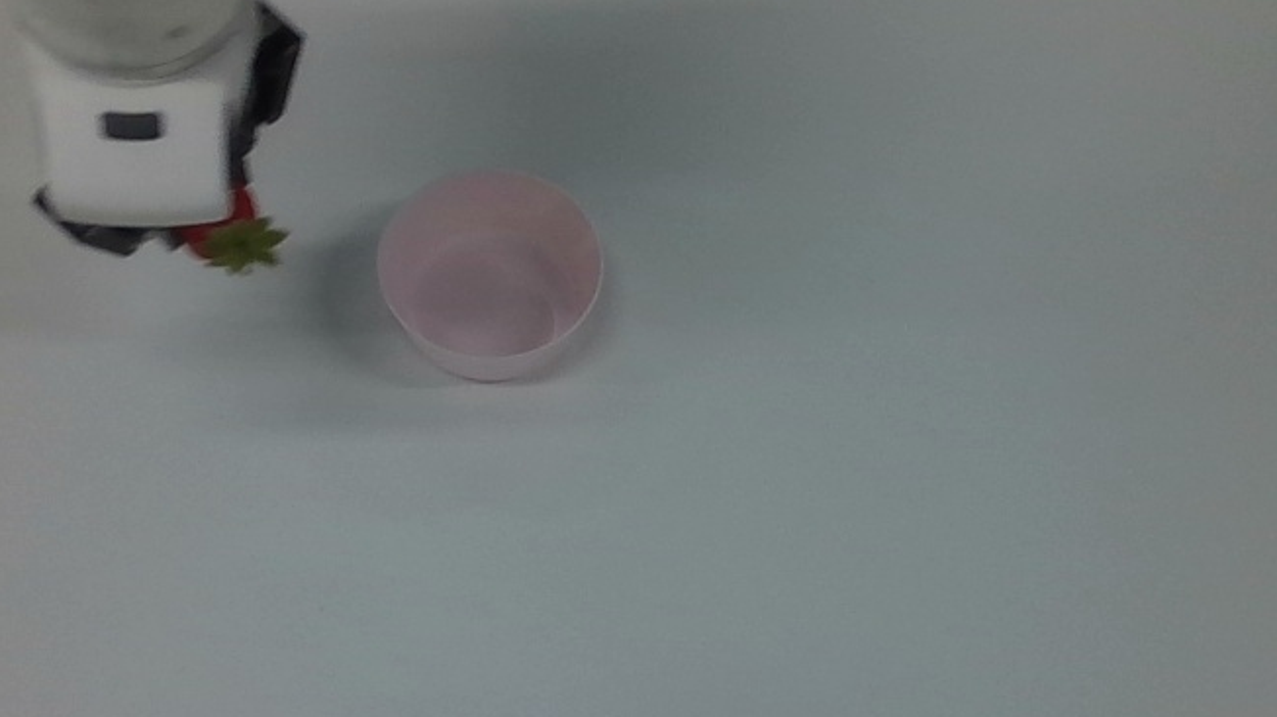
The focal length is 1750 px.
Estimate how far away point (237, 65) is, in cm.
63.5
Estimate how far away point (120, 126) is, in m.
0.62
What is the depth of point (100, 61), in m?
0.60
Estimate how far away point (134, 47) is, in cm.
59.9
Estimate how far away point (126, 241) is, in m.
0.78
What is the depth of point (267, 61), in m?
0.77
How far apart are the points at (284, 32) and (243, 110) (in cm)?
7.0
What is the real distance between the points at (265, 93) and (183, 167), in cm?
17.3
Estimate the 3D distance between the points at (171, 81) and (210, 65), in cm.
1.5
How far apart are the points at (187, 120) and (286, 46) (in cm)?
15.0
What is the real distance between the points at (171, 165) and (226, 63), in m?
0.04
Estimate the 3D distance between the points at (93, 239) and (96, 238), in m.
0.002
